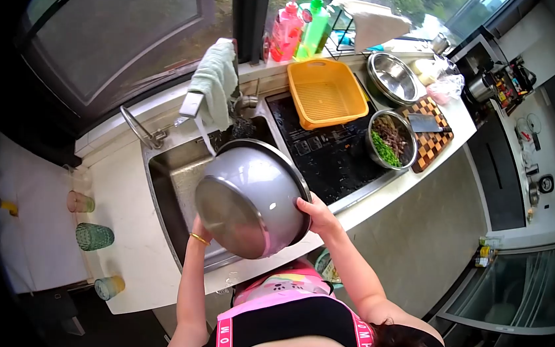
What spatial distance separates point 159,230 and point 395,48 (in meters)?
1.26

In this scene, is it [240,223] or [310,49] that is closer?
[240,223]

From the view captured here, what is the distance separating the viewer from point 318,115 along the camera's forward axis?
679 mm

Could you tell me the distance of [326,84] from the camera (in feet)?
2.37

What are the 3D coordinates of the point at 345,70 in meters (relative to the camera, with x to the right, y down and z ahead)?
(0.245, -0.377, 0.648)

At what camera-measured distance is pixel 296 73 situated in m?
0.68

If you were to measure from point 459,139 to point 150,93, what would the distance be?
4.665 feet

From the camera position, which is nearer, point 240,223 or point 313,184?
point 240,223

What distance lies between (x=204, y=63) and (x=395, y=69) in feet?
2.66

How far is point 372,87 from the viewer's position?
76.2 centimetres

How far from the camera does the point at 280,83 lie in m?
0.69

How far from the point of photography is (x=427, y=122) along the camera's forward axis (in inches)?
28.61

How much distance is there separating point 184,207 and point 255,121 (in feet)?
1.41

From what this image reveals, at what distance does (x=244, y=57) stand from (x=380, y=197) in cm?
68.8

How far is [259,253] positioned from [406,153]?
26.60 inches

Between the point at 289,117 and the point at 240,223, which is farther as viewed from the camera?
the point at 289,117

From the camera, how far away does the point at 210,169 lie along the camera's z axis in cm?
39.5

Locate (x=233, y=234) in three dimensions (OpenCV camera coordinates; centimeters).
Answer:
(-8.7, 11.9, 38.1)

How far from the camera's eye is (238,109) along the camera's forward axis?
2.015ft

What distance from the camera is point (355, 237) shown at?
133.1 centimetres

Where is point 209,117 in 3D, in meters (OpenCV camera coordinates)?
(-0.140, -0.112, 0.386)
